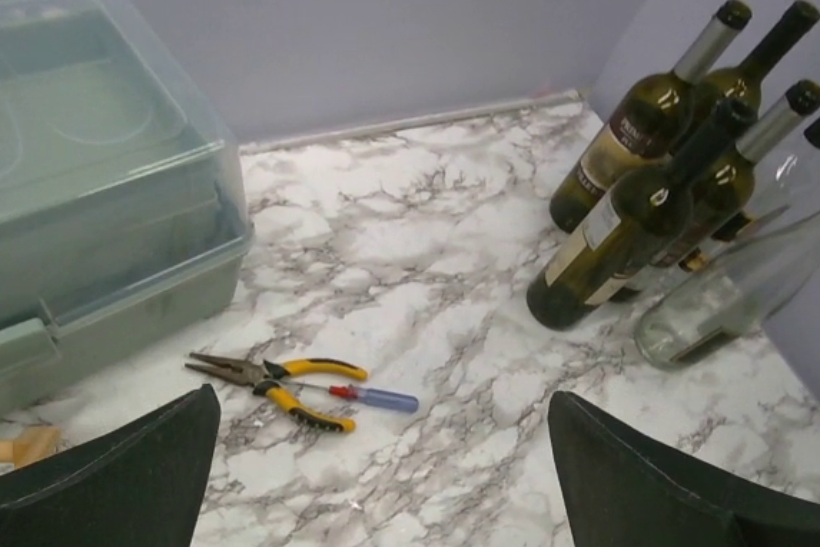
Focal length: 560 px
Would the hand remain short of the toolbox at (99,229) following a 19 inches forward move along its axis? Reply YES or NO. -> NO
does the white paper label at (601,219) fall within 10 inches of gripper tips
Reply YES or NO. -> NO
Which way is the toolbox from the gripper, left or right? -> left
